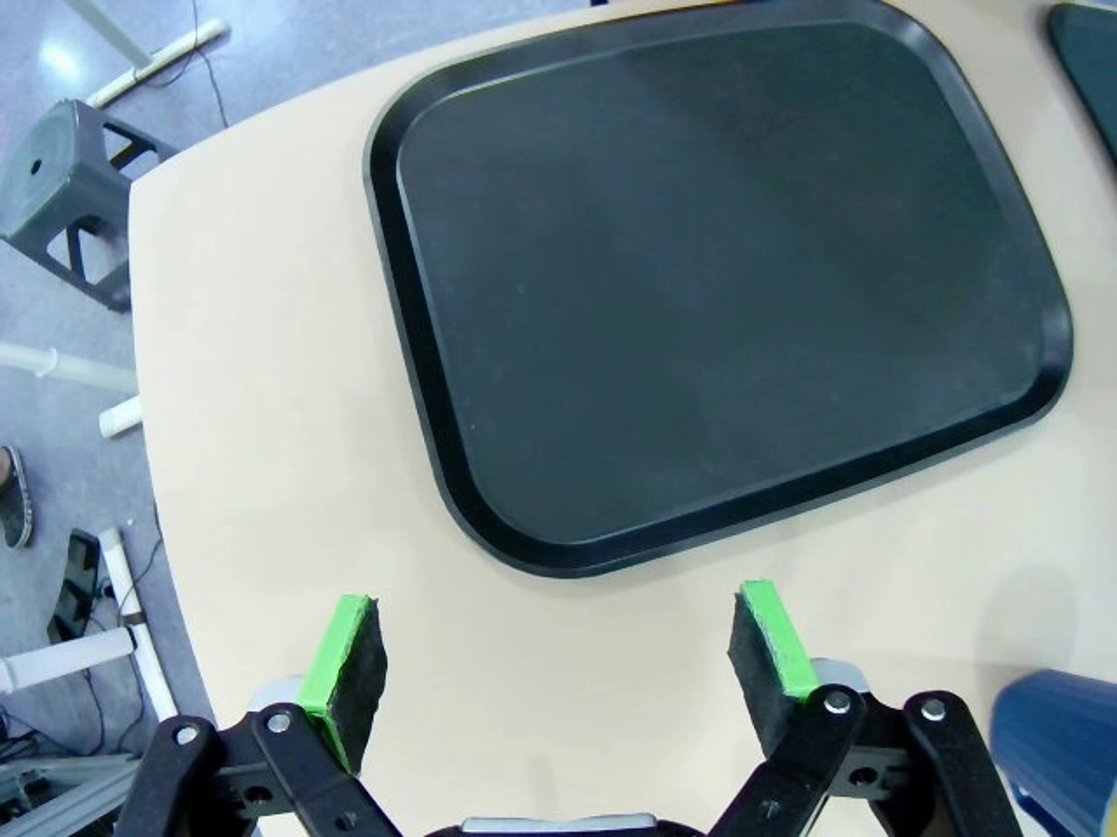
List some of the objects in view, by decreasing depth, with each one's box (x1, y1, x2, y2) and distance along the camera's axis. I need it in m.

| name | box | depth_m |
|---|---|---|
| shoe | [0, 446, 33, 549] | 1.167 |
| gray plastic stool | [0, 99, 175, 310] | 0.866 |
| black tray | [367, 0, 1072, 577] | 0.284 |

